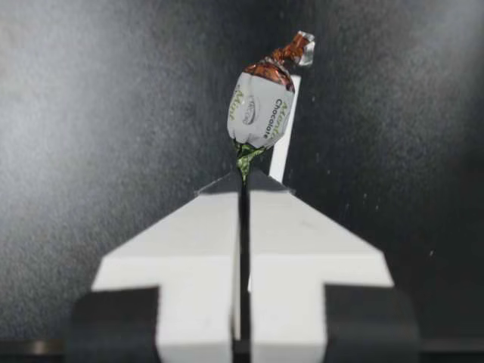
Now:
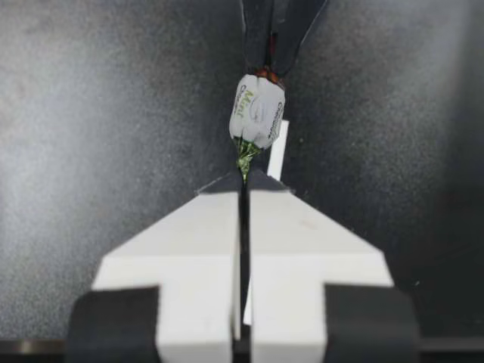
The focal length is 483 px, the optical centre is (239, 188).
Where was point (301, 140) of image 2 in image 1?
[313, 99]
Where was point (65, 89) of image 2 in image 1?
[59, 38]
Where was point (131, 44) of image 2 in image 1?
out of view
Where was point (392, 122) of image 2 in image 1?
[412, 81]
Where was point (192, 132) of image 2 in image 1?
[196, 88]
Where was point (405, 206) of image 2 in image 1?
[422, 171]
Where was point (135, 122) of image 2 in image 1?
[135, 75]
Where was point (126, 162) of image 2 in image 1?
[126, 119]
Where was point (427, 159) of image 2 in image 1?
[448, 122]
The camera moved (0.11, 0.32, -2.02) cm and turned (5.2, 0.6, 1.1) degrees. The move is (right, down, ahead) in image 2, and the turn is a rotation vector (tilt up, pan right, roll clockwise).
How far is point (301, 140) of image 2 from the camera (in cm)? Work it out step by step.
Same point in image 1: (313, 99)
Lens distortion: small
Corrected for the turn = (313, 99) rotated by (-5.2, -0.6, -1.1) degrees = (306, 142)
Parallax in x = 306 − 301 = 5 px, too small to triangulate
Depth ≈ 35.4 cm
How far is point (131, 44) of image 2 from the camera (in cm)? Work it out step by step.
Same point in image 1: out of view, so can't triangulate
Depth ≈ 35.7 cm
